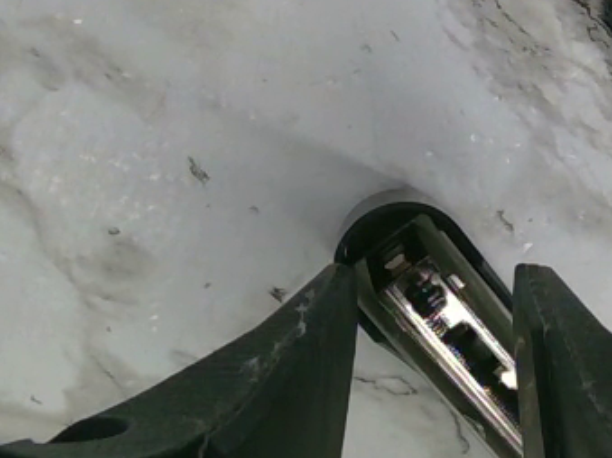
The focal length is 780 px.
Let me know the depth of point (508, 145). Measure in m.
approx. 0.174 m
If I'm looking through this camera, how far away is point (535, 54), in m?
approx. 0.168 m
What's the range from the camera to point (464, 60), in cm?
approx. 16.8 cm
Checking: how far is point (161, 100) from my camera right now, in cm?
approx. 17.2 cm
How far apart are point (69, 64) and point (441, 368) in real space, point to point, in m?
approx. 0.100 m
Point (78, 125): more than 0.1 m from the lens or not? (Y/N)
Y
